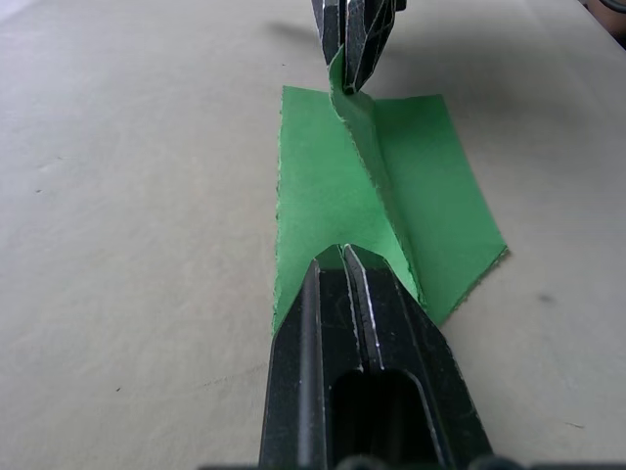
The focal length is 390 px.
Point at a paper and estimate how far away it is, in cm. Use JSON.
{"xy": [426, 220], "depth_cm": 11.8}
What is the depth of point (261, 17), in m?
0.194
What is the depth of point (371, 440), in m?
0.060
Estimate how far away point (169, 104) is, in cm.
14.3
